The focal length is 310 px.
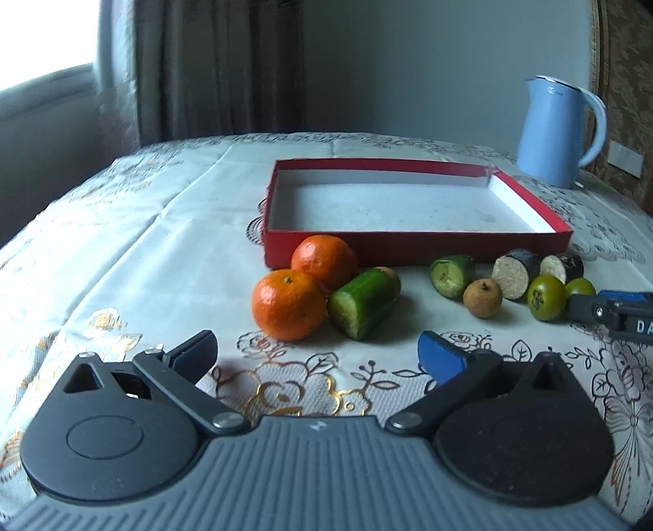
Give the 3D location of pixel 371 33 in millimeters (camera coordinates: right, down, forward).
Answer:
(220, -954, 1018)

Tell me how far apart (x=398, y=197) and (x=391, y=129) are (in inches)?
39.74

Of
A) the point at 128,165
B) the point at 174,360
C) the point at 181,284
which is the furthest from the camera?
the point at 128,165

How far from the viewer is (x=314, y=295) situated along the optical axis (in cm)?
17.2

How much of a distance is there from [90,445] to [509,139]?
139.7cm

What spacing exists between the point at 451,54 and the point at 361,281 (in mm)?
1255

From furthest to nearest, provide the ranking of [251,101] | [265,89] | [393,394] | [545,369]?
[265,89] > [251,101] > [393,394] > [545,369]

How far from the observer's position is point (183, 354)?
106 millimetres

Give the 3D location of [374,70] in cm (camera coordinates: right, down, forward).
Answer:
(23.3, -80.2, 109.9)

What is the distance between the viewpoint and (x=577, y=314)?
171 mm

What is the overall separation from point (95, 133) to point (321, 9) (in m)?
1.063

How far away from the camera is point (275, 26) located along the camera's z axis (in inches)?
38.74

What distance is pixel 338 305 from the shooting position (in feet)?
0.572

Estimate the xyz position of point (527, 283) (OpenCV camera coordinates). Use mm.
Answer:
(159, 18, 193)

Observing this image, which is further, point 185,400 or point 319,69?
point 319,69

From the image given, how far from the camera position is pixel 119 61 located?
0.550 meters

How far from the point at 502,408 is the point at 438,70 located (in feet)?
4.338

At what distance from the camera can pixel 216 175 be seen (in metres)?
0.429

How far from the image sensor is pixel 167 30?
57.7 centimetres

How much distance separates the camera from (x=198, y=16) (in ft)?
2.117

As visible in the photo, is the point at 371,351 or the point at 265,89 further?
the point at 265,89

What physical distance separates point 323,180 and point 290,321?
0.846 feet

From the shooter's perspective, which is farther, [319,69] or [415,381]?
[319,69]
